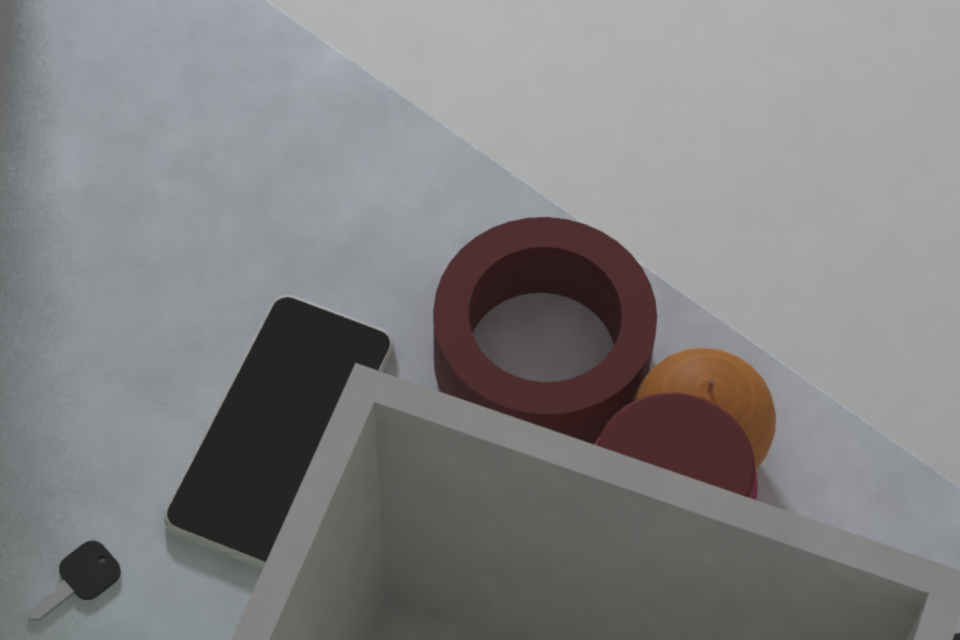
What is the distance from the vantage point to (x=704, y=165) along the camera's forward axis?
2232mm

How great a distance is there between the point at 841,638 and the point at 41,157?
20.62 inches

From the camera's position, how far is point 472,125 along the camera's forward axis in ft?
7.377

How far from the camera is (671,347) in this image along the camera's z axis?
123.5 centimetres

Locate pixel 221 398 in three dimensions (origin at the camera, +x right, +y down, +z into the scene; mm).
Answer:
(-131, 40, 1218)

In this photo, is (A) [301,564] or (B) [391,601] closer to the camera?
(A) [301,564]

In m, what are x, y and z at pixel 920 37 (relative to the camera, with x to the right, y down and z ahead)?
(0.422, -0.271, 2.304)

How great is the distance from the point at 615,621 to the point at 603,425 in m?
0.141

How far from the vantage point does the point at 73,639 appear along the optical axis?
1.155 metres

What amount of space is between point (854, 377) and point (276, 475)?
1.036m

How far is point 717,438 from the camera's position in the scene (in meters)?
1.064

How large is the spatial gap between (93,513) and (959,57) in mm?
1328

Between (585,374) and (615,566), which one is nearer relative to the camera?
(615,566)

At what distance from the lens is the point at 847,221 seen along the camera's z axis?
2.206 m

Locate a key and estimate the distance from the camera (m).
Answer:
[80,577], 1.167 m

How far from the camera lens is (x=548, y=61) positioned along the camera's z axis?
7.493ft

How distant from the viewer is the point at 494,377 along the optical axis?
1.172 metres

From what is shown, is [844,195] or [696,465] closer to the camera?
[696,465]
